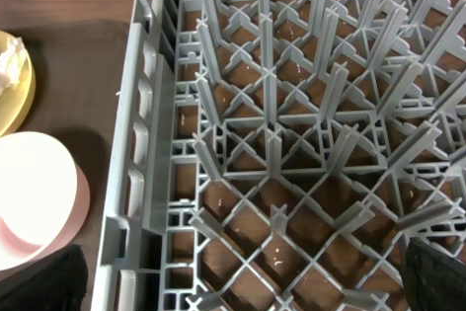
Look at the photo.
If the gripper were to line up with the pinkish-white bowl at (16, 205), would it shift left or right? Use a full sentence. For alignment with the pinkish-white bowl at (16, 205), the direction of travel is left.
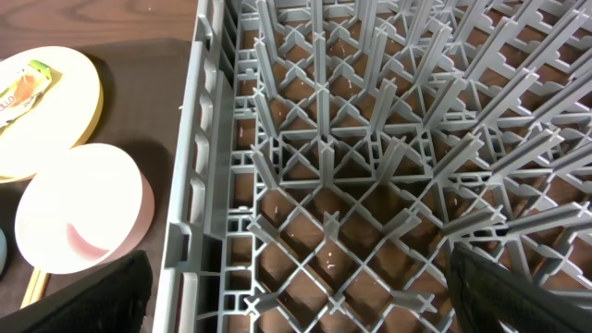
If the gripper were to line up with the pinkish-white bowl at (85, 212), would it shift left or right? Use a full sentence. For alignment with the pinkish-white bowl at (85, 212), the direction of travel is left.
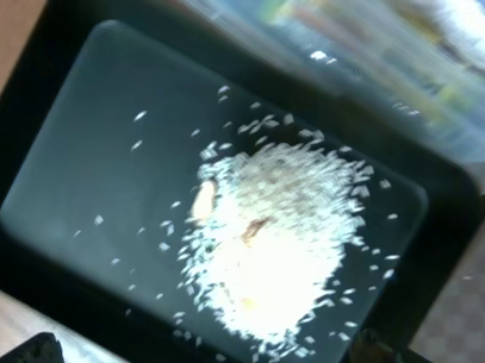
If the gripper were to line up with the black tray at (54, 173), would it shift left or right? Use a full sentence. For alignment with the black tray at (54, 173), the direction of travel is left.
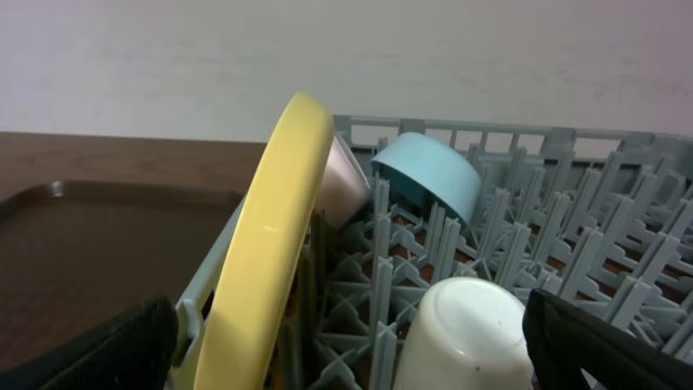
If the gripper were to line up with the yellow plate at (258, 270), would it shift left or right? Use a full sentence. For alignment with the yellow plate at (258, 270), the direction of travel is left.
